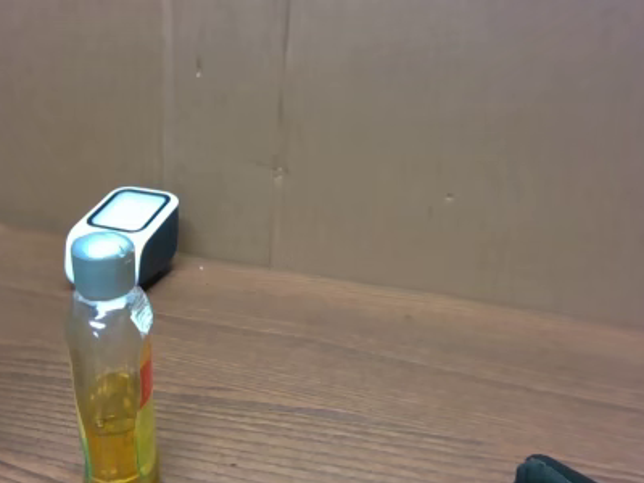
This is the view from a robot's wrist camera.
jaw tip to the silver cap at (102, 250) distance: 18.5 centimetres
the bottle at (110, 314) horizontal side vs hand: left
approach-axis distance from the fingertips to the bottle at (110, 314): 16.1 centimetres
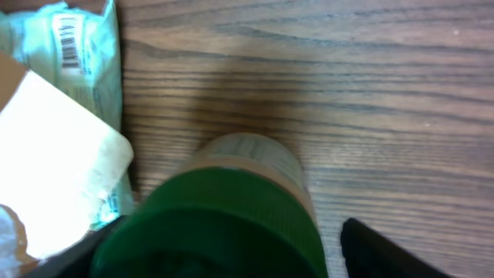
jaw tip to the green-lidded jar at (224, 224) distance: 3.8 centimetres
